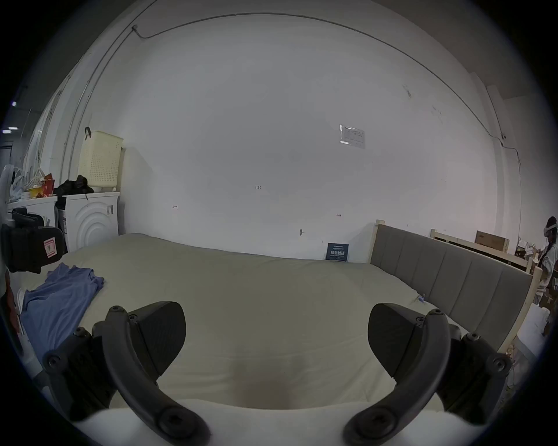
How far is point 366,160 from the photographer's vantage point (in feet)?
3.668

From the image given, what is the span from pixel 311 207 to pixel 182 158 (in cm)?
104.9

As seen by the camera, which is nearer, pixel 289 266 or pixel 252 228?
pixel 289 266

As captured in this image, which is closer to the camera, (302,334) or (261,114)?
(302,334)

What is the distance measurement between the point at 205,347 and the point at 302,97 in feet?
4.980

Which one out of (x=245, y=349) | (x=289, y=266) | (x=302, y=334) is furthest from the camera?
(x=289, y=266)

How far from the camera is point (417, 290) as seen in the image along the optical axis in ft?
1.934

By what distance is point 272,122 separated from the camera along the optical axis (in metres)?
1.055

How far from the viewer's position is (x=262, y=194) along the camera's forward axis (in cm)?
112.4

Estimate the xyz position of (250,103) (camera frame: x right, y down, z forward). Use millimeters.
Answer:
(-218, -907, 1022)

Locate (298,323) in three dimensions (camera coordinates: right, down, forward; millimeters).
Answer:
(63, 327, 472)

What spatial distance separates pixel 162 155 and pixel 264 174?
2.843 ft

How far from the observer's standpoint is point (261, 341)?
14.90 inches

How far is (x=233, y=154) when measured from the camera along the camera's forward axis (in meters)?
1.078

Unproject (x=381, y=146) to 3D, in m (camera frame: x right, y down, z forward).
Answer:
(0.849, -0.635, 1.104)

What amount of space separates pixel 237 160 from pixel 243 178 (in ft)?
0.470

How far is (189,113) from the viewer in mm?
1005

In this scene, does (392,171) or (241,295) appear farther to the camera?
(392,171)

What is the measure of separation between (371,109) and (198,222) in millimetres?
1694

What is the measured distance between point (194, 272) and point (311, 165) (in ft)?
3.270

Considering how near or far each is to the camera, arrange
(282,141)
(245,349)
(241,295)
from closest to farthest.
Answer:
(245,349)
(241,295)
(282,141)

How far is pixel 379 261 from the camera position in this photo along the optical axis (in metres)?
1.003

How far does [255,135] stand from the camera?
1.065m
